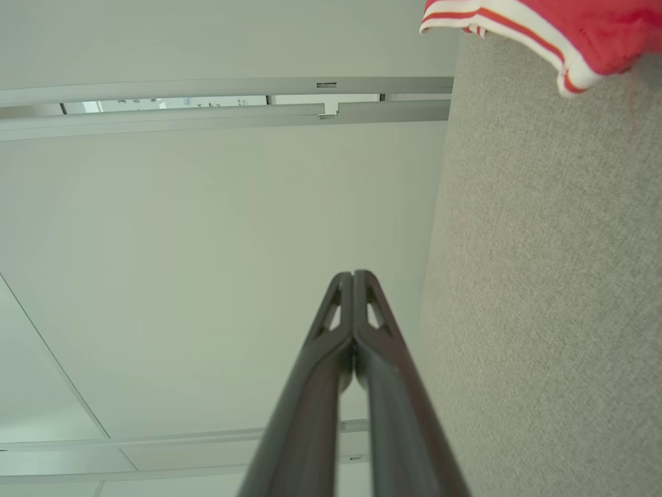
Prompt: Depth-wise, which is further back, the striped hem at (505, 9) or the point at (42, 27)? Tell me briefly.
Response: The point at (42, 27), by depth.

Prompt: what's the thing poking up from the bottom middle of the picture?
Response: a dark gripper with two fingers

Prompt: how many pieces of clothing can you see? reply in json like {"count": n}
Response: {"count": 1}

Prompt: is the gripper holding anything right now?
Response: no, it's empty

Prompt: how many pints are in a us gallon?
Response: 8 pints

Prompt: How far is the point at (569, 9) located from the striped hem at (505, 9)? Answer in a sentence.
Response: I'd say 4.0 cm.

